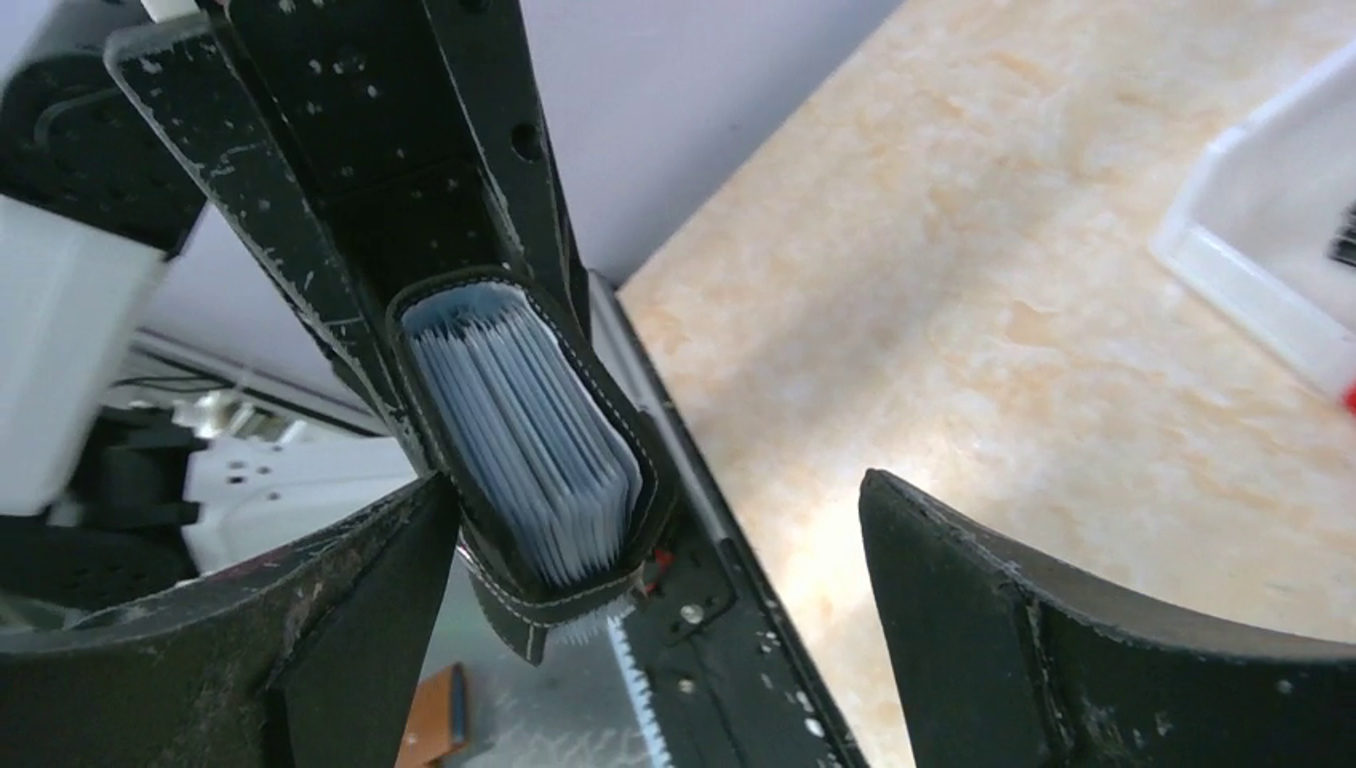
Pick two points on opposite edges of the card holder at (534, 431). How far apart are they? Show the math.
Actual span: about 3.8 cm
Opposite edges: (455, 481), (637, 412)
Span in the image = sqrt((637 - 455)^2 + (481 - 412)^2) = 195 px
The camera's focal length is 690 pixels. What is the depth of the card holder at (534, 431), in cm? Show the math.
Distance = focal length * actual span / span in the image = 690 * 3.8 / 195 = 13.4 cm
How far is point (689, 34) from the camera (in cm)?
62.5
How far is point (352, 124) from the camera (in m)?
0.162
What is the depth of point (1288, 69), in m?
0.403
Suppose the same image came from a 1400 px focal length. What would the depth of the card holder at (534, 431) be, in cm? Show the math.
Distance = focal length * actual span / span in the image = 1400 * 3.8 / 195 = 27.3 cm
